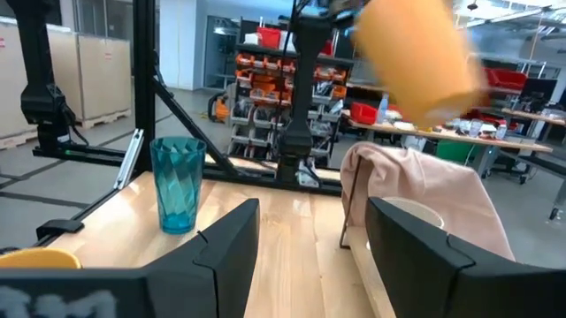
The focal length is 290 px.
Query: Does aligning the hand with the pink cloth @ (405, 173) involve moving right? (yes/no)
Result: yes
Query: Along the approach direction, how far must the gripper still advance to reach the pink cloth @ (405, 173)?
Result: 30.5 cm forward.
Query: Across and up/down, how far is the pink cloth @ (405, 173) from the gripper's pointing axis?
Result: 17.4 cm right, 11.7 cm down.
